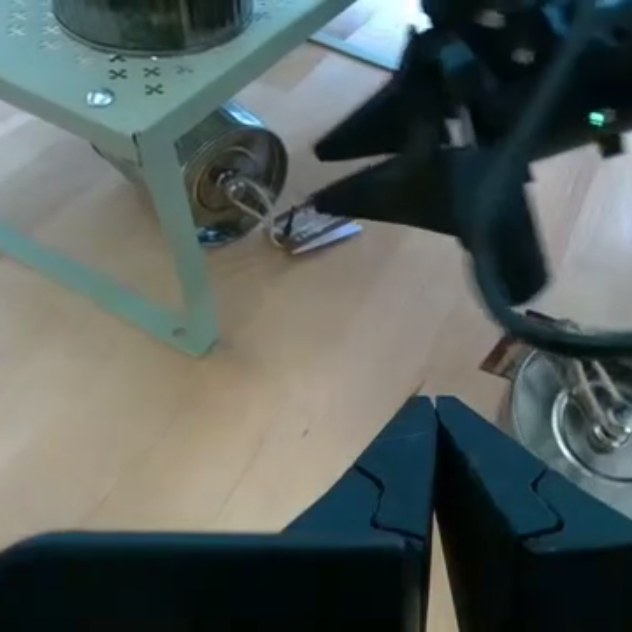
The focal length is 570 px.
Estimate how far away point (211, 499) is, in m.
0.251
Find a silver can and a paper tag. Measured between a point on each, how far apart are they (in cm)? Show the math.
Silver can: at (134, 27), depth ≈ 20.2 cm
Paper tag: at (309, 229), depth ≈ 35.0 cm
Difference in the image plane ≈ 6.7 cm
Depth difference = 35.0 − 20.2 = 14.8 cm
Straight-line distance = √(difference in the image plane² + depth difference²) = √(6.7² + 14.8²) = 16.2 cm
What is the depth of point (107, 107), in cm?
18.6
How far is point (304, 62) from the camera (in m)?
0.461
